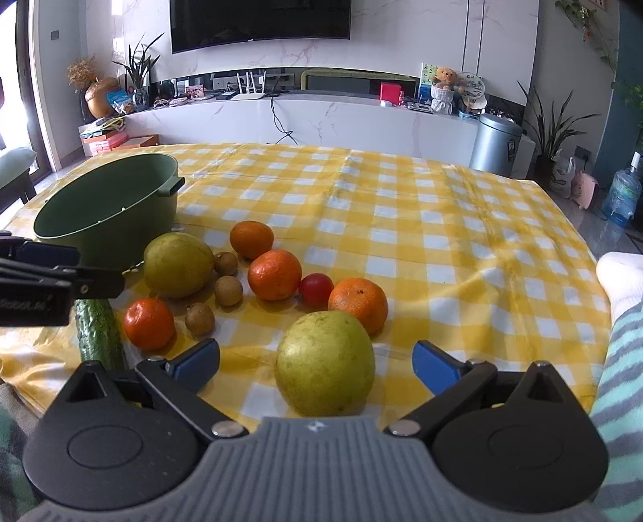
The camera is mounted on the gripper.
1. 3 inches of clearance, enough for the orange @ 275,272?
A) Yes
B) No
A
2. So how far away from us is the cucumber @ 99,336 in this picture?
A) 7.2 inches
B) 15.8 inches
A
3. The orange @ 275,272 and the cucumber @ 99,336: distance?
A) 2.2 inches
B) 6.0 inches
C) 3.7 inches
B
